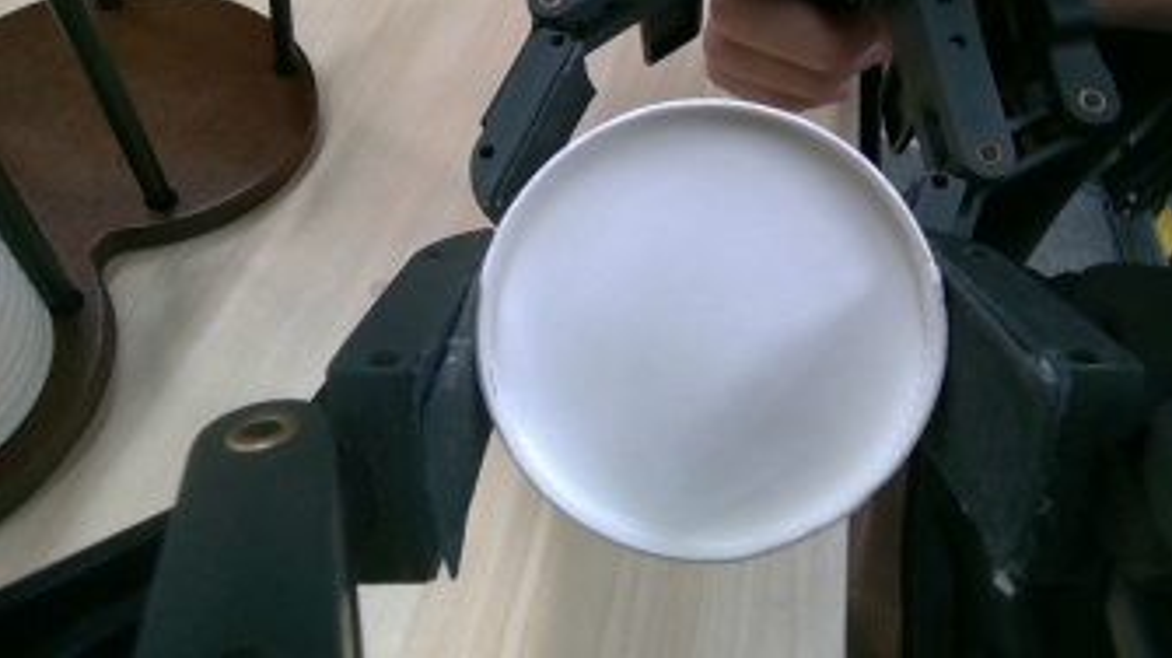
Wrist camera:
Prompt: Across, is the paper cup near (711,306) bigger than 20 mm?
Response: Yes

